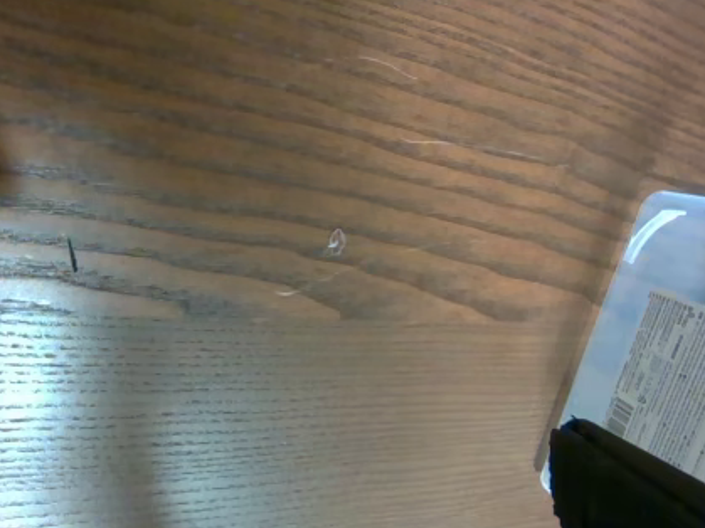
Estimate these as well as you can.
Q1. How much more remote from the camera is the point at [577, 175] than the point at [416, 130]?
A1. 0.049 m more distance.

